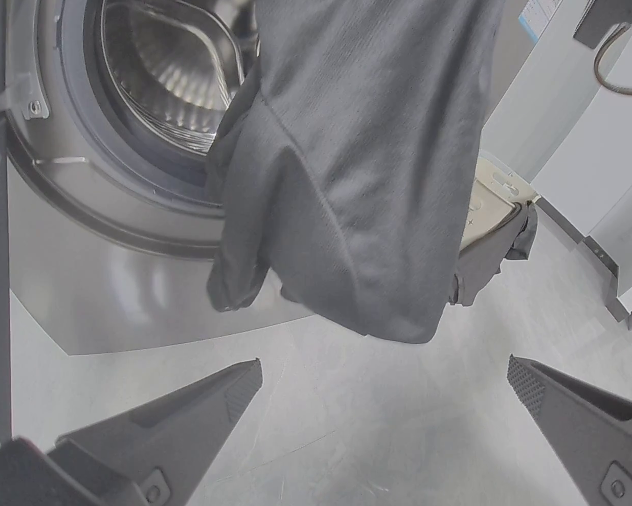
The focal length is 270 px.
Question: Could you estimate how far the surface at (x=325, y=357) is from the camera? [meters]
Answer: 0.528m

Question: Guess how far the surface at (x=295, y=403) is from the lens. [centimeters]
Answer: 45.3cm

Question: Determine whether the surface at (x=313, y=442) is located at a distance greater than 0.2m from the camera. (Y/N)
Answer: Y

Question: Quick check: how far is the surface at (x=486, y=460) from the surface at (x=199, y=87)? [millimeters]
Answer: 941mm

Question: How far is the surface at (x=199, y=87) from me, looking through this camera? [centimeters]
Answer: 41.6cm

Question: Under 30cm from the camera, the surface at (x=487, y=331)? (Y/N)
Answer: N

